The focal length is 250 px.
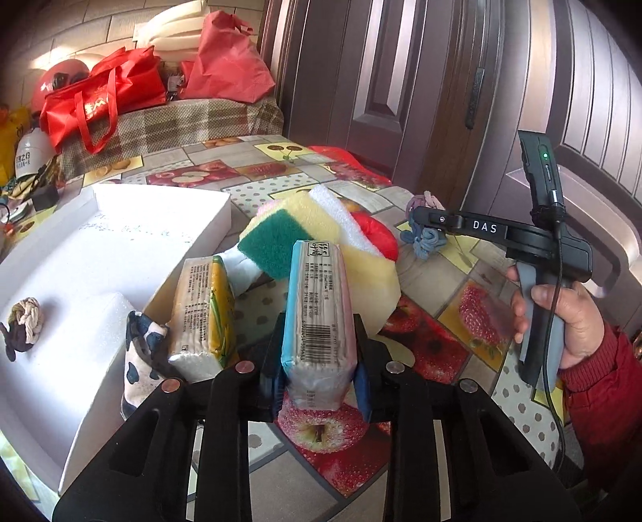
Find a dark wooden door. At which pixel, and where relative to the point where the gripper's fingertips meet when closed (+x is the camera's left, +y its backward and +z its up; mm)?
[401, 80], offset (-251, -431, 579)

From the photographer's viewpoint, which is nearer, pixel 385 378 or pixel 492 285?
pixel 385 378

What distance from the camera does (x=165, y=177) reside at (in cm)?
36.9

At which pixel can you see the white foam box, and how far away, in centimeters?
(120, 249), 20.7 centimeters

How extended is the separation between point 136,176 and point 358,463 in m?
0.544

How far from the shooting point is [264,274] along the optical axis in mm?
219

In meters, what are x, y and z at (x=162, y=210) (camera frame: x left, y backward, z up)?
(0.193, -0.260, 0.065)

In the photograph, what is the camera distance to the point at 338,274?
4.26 inches

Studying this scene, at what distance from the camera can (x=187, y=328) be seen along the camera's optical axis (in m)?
0.106

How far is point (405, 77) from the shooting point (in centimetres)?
54.6

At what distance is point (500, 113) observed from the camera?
0.383 meters

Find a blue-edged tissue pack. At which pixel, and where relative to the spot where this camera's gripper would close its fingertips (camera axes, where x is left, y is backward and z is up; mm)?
(316, 304), offset (0, 36, 19)

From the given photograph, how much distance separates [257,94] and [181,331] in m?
0.726

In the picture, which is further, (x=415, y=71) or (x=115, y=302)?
(x=415, y=71)

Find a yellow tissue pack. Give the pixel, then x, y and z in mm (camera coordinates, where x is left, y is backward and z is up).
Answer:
(204, 313), at (57, -115, -26)

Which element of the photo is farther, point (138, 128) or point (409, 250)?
point (138, 128)

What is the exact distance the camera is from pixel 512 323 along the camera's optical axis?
20.5cm

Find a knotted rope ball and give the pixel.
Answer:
(26, 319)

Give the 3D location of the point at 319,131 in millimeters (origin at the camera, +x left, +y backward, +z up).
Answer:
(-9, -840, 494)

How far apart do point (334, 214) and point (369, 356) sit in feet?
0.320

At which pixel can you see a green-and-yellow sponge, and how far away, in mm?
(280, 237), 144 mm

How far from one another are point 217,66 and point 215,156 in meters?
0.345

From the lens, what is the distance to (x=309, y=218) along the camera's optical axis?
0.460 ft
